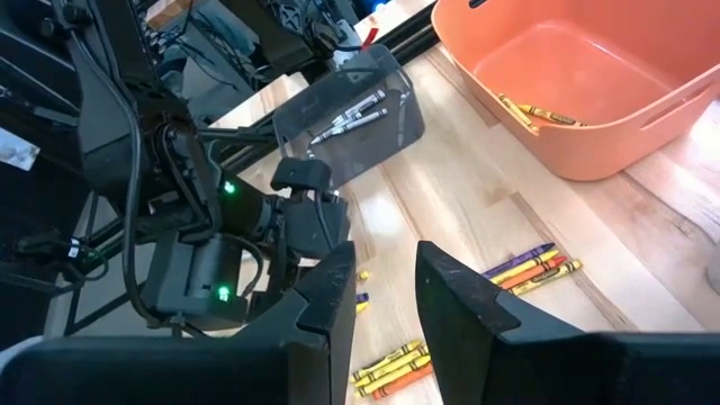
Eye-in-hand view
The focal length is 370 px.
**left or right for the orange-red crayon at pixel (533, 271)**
right

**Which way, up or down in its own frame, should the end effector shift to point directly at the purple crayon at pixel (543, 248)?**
down

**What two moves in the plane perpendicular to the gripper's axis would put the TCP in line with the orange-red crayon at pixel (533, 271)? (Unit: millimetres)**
right 161, down 135

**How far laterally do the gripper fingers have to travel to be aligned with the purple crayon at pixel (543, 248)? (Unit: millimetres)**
right 176

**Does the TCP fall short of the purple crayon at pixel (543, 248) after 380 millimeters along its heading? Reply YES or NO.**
NO

